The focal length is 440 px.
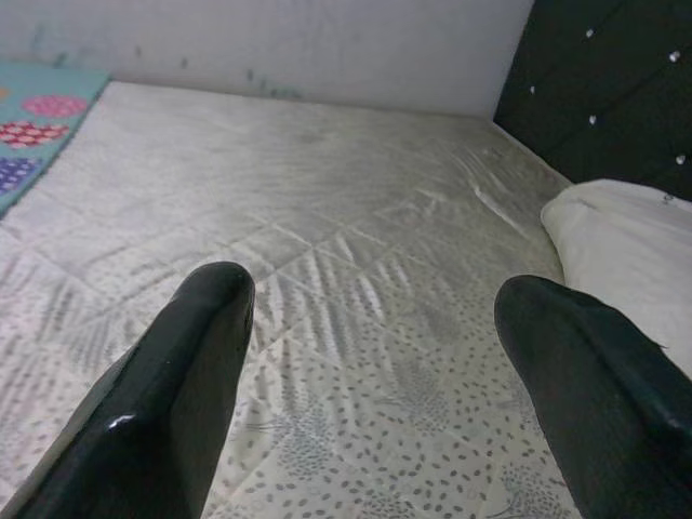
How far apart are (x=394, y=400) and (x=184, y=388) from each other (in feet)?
1.614

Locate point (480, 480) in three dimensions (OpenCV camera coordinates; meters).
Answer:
(0.140, 0.236, 0.465)

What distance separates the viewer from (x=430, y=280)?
0.732m

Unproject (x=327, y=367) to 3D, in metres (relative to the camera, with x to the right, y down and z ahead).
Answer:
(-0.026, 0.136, 0.549)

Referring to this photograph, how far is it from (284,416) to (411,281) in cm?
32.1

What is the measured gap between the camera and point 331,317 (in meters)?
0.621

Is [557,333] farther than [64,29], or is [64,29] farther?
[64,29]

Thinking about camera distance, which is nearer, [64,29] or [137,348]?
[137,348]

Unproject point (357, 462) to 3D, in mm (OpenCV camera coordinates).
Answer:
(9, 213, 457)

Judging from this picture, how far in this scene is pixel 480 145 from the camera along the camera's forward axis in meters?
1.314

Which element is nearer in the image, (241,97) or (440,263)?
(440,263)

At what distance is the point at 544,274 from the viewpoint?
2.681 ft

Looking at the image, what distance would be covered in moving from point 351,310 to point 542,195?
723mm

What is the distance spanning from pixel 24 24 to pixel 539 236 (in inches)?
53.13

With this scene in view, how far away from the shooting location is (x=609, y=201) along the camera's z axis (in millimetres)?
802

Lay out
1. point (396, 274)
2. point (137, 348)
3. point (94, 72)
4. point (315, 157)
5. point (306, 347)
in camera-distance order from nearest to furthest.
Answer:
point (137, 348) → point (306, 347) → point (396, 274) → point (315, 157) → point (94, 72)

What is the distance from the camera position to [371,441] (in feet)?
1.571

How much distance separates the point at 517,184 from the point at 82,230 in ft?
3.197

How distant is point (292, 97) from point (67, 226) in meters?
0.851

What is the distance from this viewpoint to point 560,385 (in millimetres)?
78

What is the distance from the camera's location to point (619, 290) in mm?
600

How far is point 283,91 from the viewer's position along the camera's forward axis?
1.340 metres

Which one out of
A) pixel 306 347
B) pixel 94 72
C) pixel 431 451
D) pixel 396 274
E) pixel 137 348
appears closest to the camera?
pixel 137 348
